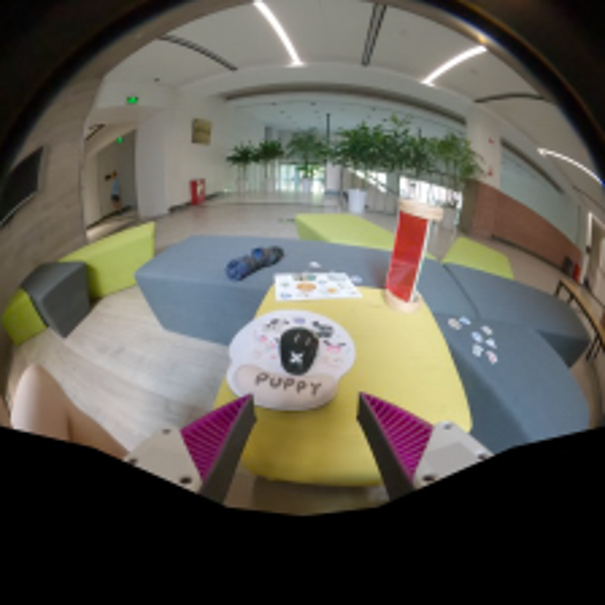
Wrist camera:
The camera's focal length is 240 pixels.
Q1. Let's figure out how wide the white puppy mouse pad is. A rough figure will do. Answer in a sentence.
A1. The width of the white puppy mouse pad is 0.21 metres.

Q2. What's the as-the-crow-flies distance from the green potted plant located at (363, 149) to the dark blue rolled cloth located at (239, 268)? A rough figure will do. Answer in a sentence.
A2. The straight-line distance between the green potted plant located at (363, 149) and the dark blue rolled cloth located at (239, 268) is 3.59 metres.

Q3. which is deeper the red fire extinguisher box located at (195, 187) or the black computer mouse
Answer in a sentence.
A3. When the red fire extinguisher box located at (195, 187) and the black computer mouse are compared by camera distance, the farther is the red fire extinguisher box.

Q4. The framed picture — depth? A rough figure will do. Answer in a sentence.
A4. From the viewpoint of this photo, the framed picture is 4.12 metres away.

